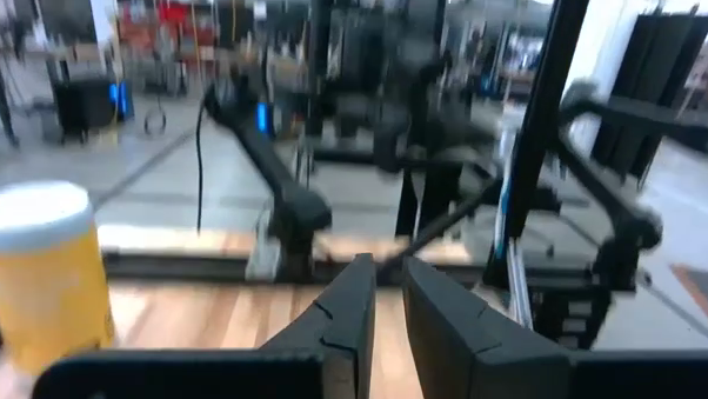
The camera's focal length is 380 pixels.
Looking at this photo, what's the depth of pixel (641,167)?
3.576 meters
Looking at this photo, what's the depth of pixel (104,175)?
3.176 meters
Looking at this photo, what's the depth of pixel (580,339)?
0.730 meters
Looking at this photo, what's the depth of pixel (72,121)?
3.814 meters
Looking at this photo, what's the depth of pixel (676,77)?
3.307 meters
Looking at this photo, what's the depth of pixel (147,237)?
0.742 meters
